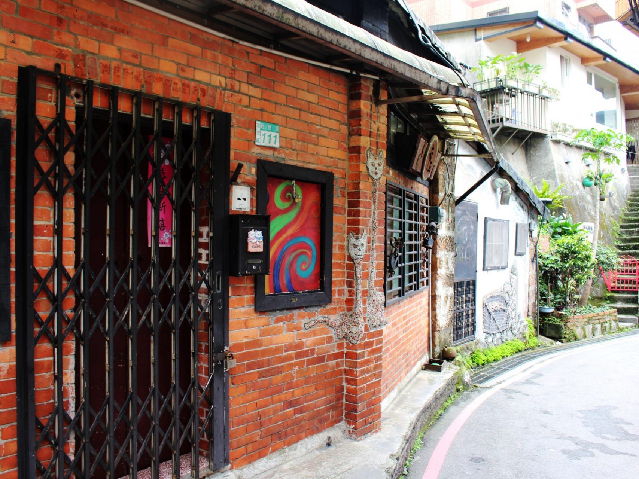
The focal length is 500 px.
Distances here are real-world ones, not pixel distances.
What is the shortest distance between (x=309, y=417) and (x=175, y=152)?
8.54 ft

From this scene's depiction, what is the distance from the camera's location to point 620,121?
2574 cm

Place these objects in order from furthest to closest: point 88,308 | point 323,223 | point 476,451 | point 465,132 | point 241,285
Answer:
point 465,132 → point 476,451 → point 323,223 → point 241,285 → point 88,308

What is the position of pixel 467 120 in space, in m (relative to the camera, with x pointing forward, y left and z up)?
(6.62, -1.97, 1.58)

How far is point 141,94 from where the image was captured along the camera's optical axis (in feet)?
10.5

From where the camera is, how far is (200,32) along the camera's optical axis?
3.56 metres

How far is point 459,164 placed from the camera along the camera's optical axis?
9802 mm

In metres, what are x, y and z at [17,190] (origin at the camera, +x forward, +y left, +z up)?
(2.71, 1.63, 0.26)

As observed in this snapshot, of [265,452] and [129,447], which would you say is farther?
[265,452]

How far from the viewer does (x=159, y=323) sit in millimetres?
3393

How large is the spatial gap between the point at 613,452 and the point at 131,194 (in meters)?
5.67

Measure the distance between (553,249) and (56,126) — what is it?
45.9 feet

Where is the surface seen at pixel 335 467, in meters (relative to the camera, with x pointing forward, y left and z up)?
(4.19, -0.14, -1.92)

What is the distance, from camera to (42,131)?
2777 millimetres

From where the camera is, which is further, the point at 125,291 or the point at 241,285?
the point at 241,285

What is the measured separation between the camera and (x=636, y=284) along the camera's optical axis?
16974 millimetres

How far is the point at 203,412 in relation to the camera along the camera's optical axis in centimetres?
371

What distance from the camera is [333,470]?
4136mm

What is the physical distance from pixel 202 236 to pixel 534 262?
39.9 ft

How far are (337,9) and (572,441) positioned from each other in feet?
18.2

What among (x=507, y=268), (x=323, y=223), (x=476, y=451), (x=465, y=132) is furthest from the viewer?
(x=507, y=268)

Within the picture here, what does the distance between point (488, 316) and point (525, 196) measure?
3.73 meters

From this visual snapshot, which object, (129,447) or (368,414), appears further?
(368,414)
